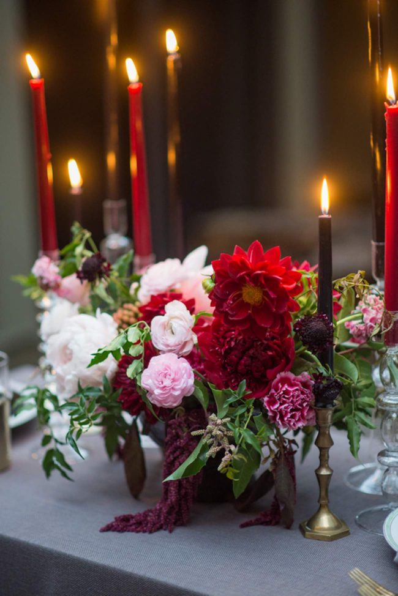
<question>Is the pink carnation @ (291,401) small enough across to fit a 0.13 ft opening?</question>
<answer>No</answer>
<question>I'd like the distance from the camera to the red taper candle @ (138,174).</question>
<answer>4.9 ft</answer>
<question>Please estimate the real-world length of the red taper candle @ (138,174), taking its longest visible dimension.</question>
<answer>0.9 ft</answer>
